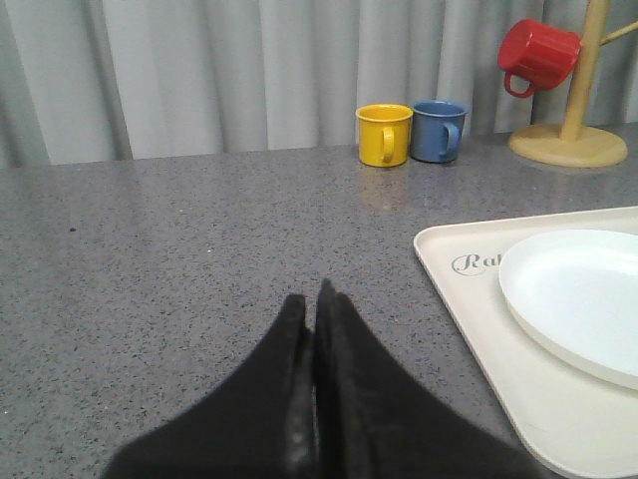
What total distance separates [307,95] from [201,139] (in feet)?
0.547

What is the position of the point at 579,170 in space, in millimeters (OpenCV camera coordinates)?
(331, -60, 627)

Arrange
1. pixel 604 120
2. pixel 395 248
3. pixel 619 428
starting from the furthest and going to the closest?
pixel 604 120, pixel 395 248, pixel 619 428

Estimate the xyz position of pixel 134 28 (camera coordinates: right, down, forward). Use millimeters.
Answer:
(-241, -244, 638)

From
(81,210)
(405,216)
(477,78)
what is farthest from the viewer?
(477,78)

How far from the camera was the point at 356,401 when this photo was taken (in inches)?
2.85

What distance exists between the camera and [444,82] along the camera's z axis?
71.8 cm

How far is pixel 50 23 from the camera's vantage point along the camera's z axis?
0.627 meters

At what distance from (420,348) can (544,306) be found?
0.368ft

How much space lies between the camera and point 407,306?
0.399 m

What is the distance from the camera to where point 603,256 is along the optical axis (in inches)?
17.20

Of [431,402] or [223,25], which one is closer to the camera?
[431,402]

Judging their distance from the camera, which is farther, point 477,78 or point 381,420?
point 477,78

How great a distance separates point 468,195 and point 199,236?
0.310 m

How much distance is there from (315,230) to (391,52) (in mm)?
320

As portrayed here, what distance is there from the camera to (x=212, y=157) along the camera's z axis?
72.1 centimetres

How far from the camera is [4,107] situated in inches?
26.81

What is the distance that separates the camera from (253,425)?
65mm

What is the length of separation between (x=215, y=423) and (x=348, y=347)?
31mm

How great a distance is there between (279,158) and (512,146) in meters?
0.332

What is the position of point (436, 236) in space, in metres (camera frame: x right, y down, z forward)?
(0.115, 0.018, 0.484)

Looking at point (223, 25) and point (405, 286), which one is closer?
point (405, 286)

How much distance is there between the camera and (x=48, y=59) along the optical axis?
645 millimetres
